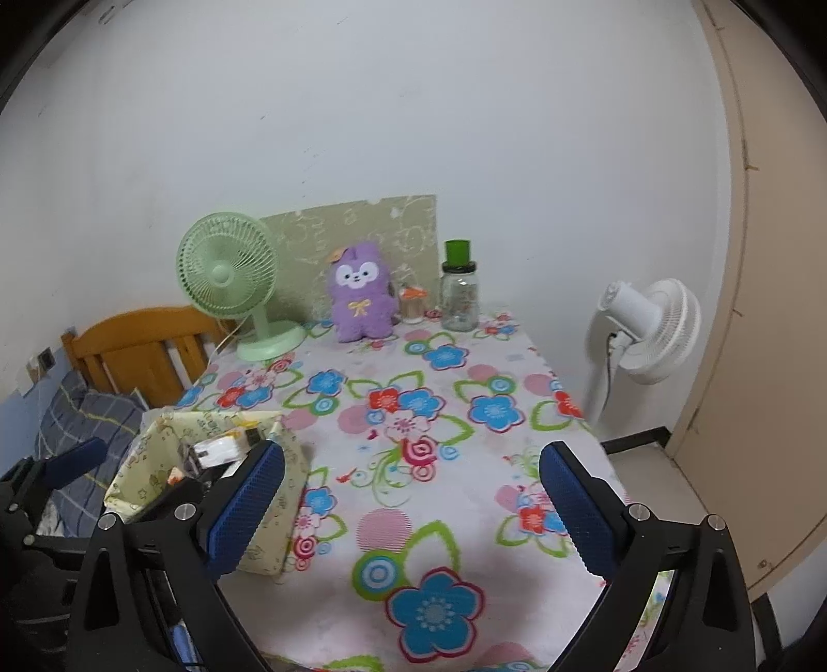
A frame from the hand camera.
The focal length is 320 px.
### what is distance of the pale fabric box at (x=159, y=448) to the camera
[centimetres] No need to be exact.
30 cm.

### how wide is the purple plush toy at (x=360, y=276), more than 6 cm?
Yes.

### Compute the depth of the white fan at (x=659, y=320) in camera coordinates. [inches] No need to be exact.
23 in.

